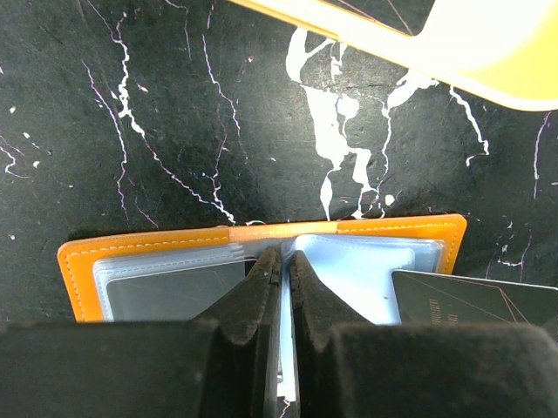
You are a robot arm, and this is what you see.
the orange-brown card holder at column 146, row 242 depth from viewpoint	14cm
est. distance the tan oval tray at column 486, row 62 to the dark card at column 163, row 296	14cm
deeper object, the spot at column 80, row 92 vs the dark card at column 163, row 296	the dark card at column 163, row 296
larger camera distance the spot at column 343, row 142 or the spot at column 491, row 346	the spot at column 343, row 142
